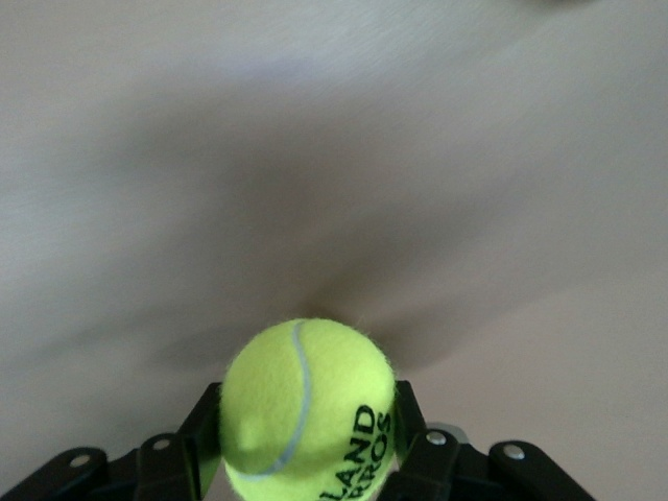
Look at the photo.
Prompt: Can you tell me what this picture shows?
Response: It shows a yellow-green tennis ball held between the two black fingers of my gripper, above a plain pale surface.

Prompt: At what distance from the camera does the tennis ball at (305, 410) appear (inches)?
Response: about 4.8 in

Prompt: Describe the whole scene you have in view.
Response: At the bottom of the view, my two black gripper fingers, with silvery round fasteners on them, hold a fuzzy yellow-green tennis ball that has a pale curved seam and black lettering. Behind it is a plain greyish-beige surface with soft, blurry shadows and faint reflections of light. A small dark patch shows at the top edge, towards the right.

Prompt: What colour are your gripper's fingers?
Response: My gripper's fingers are black.

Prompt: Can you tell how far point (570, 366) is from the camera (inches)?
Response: about 8.2 in

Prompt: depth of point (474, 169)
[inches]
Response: about 6.6 in

